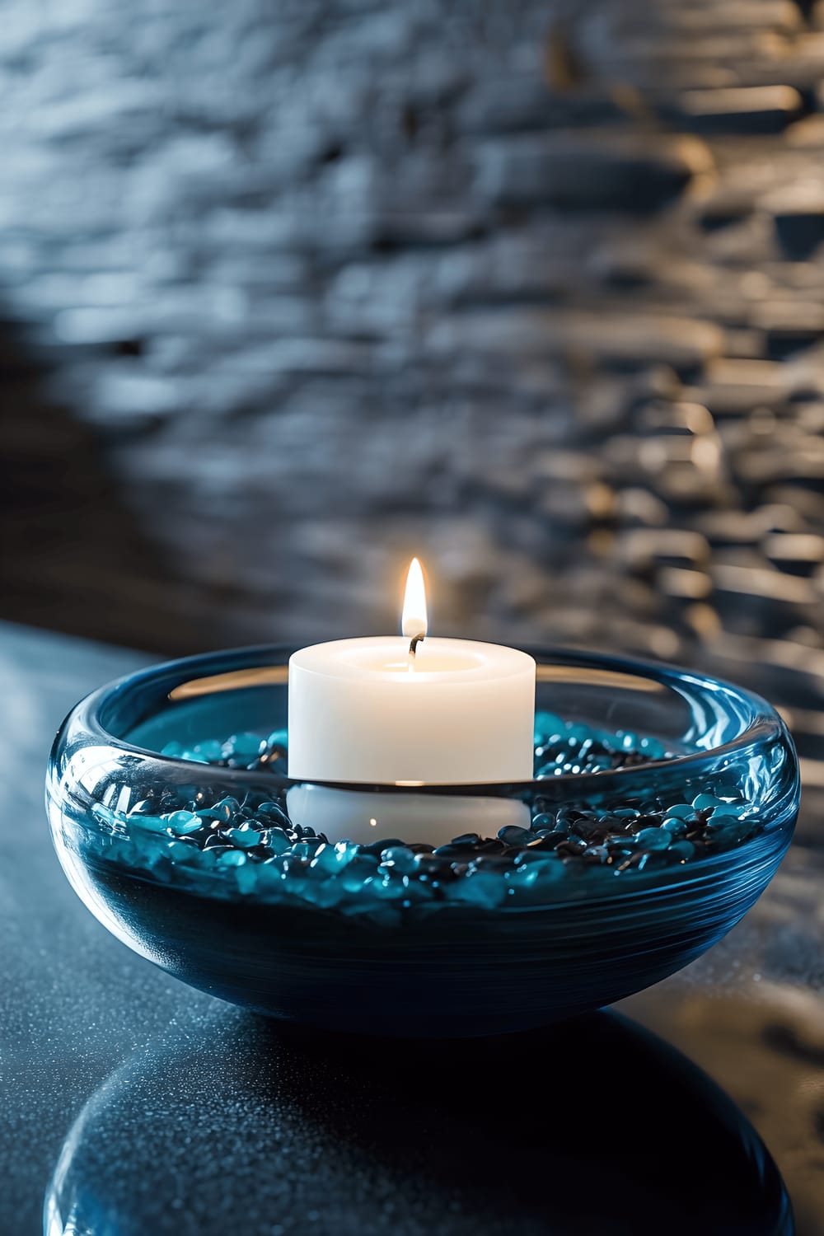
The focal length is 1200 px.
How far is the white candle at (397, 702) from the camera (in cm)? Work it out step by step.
Endpoints: (415, 558), (415, 843)
True span ≈ 9.0 cm
Span in the image = 843 − 558 = 285 px
Depth = focal length × true span / span in the image = 1200 × 9.0 / 285 = 37.9 cm
